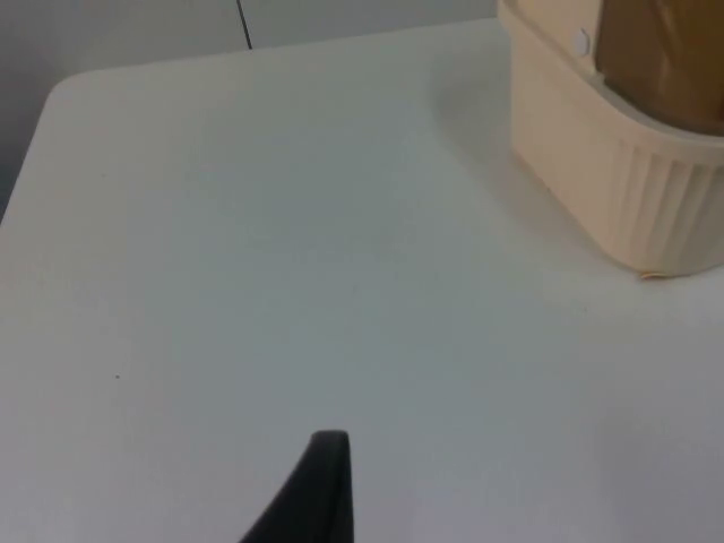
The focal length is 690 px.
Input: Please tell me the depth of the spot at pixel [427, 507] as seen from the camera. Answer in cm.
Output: 38.3 centimetres
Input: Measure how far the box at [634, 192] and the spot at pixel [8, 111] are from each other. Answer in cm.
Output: 66.8 centimetres
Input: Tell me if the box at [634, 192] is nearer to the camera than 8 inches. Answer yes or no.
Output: no
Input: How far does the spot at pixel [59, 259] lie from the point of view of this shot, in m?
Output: 0.550 metres
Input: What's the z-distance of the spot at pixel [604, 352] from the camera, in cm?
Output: 44.3 centimetres
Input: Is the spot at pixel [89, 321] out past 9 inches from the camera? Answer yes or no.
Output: yes
